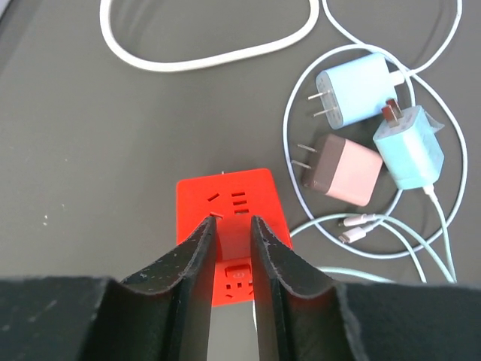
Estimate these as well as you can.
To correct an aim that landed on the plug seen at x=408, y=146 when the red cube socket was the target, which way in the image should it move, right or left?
left
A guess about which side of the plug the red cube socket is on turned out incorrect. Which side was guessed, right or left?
right
